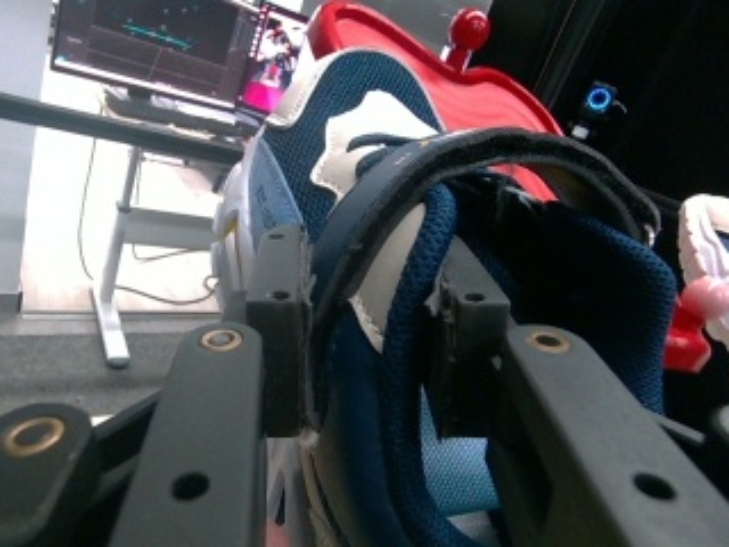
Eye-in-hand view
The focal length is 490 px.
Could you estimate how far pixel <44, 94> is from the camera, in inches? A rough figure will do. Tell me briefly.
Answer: Pixel <44, 94> lies at roughly 51 inches from the camera.
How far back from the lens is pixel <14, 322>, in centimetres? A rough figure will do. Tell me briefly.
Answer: Pixel <14, 322> has a depth from the camera of 146 centimetres.
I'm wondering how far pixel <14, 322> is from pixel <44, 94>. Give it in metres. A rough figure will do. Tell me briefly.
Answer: Pixel <44, 94> and pixel <14, 322> are 0.71 metres apart.
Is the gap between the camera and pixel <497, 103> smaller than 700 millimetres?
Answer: yes
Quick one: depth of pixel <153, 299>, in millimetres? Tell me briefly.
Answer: Pixel <153, 299> sits 1907 millimetres from the camera.
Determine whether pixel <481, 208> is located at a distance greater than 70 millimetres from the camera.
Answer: yes
